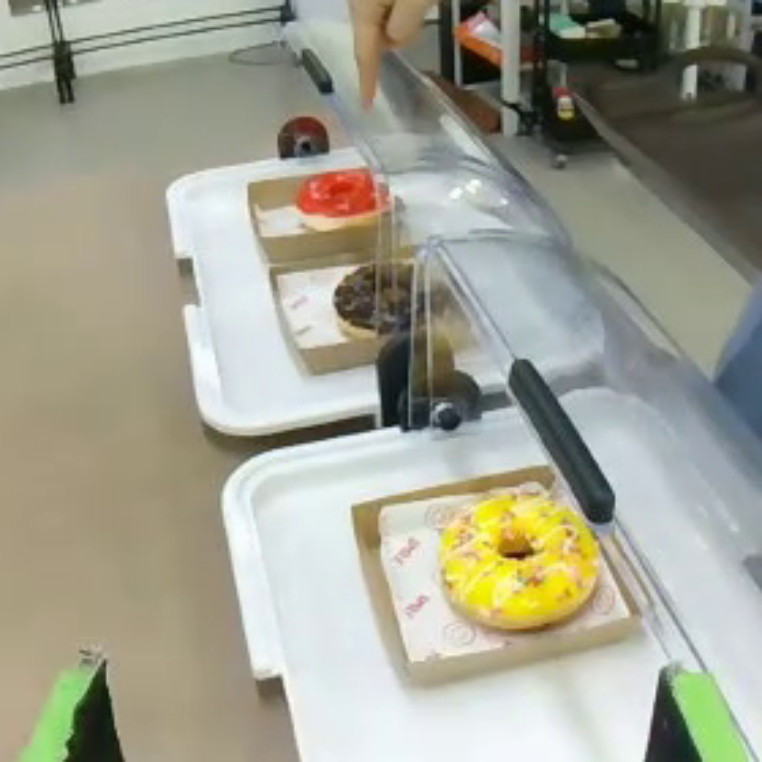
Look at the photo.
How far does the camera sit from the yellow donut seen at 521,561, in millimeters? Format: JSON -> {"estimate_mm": 552}
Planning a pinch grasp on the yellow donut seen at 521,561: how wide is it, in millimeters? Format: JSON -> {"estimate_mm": 91}
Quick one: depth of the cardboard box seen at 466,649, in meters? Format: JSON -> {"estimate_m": 0.540}
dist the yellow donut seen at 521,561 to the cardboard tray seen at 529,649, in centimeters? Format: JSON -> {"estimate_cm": 5.2}
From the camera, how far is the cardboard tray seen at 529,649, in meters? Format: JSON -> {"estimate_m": 0.526}
